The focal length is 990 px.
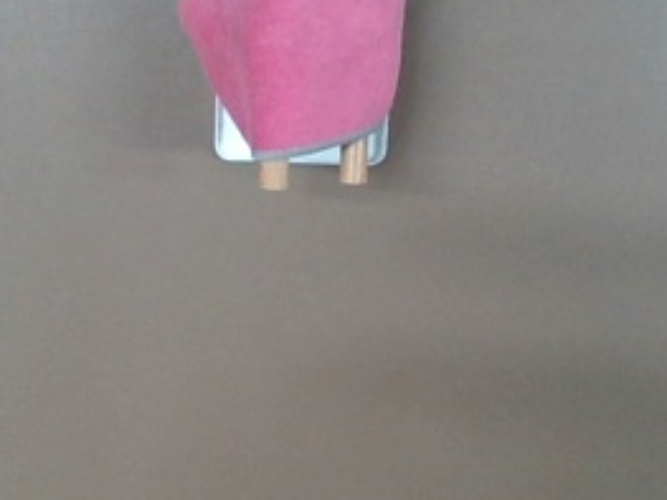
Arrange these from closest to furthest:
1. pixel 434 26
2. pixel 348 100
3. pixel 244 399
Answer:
pixel 348 100
pixel 434 26
pixel 244 399

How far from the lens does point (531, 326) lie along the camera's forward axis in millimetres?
648

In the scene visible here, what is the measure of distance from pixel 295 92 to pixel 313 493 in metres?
0.303

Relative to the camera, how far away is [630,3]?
610 mm

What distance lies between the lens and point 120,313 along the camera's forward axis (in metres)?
0.633

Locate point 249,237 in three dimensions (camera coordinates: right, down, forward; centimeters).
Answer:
(-5.4, -0.8, 62.7)

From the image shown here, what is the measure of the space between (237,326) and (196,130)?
0.129 metres

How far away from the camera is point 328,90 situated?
49.0cm

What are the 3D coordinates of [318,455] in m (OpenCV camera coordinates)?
(-0.011, 0.137, 0.659)

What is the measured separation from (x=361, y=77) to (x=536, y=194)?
0.591ft

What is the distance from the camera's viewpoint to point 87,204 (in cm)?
61.8

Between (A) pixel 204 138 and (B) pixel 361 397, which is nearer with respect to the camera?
(A) pixel 204 138

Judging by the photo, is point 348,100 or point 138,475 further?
point 138,475

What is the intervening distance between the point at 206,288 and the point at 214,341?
1.42 inches

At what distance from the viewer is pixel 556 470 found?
0.669 meters

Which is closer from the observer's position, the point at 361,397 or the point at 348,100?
the point at 348,100

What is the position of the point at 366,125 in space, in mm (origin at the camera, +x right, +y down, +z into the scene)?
(16, -65, 516)

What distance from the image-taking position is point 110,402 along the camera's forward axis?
645 mm

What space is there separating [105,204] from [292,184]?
12.0cm

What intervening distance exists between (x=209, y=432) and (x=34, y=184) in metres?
0.199

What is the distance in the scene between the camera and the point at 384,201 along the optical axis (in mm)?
627

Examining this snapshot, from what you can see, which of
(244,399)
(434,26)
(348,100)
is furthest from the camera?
(244,399)

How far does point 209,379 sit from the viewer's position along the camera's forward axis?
645 millimetres
